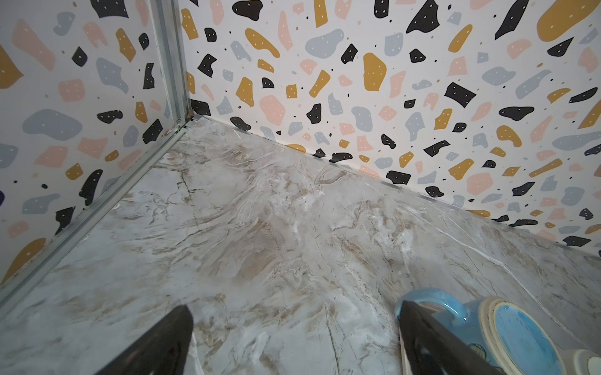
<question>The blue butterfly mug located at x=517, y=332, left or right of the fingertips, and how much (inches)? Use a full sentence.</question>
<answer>The sideways correction needed to align the end effector with the blue butterfly mug located at x=517, y=332 is 8.6 in to the right.</answer>
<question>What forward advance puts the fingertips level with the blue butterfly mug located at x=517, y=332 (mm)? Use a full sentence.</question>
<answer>The remaining forward travel before the fingers are even with the blue butterfly mug located at x=517, y=332 is 66 mm.</answer>
